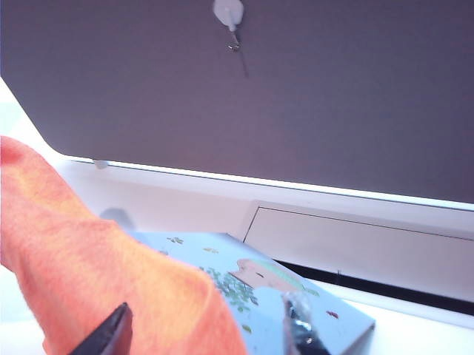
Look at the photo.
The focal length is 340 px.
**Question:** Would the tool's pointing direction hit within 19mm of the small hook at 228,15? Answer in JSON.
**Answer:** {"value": false}

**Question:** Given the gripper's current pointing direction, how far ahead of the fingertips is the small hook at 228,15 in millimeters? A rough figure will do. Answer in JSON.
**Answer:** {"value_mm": 306}

